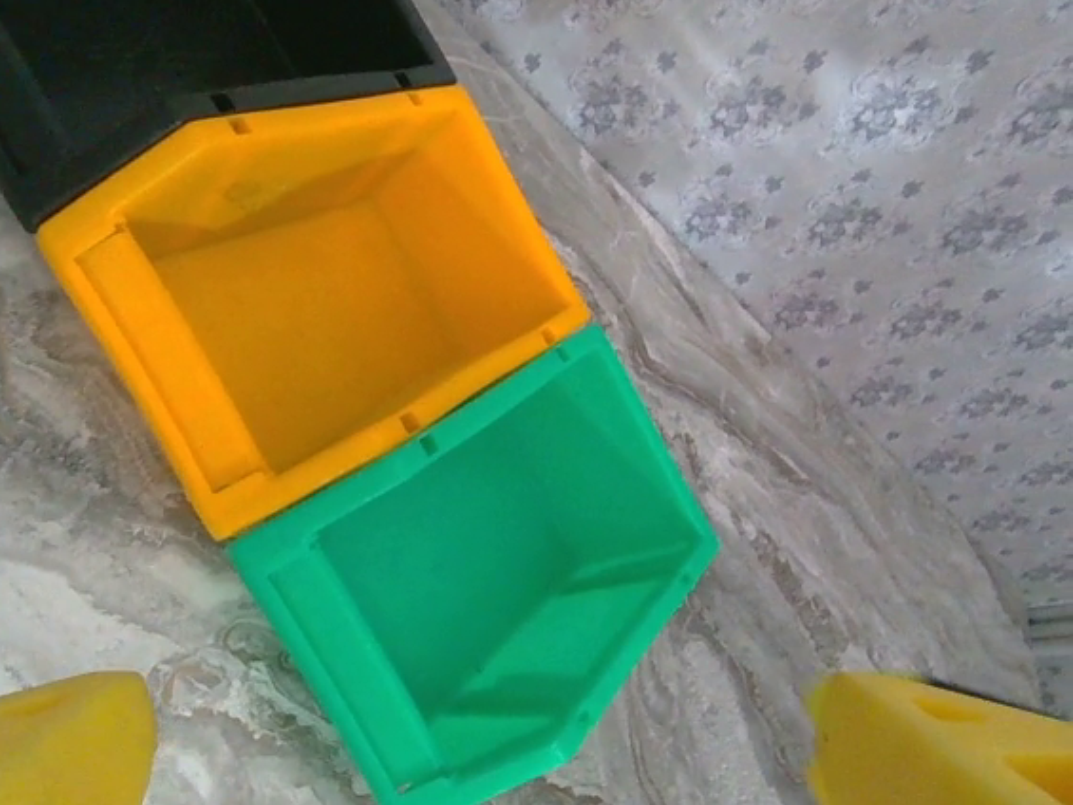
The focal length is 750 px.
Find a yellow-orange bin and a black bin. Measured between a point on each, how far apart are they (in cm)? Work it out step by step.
Yellow-orange bin: at (302, 280), depth: about 33.8 cm
Black bin: at (67, 73), depth: about 29.8 cm
Offset in the image plane: about 11.6 cm
Depth offset = 33.8 - 29.8 = 4.0 cm
Straight-line distance = sqrt(offset in the image plane^2 + depth offset^2) = sqrt(11.6^2 + 4.0^2) = 12.3 cm
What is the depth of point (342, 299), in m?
0.35
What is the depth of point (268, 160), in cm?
26.7
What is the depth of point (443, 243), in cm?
35.8
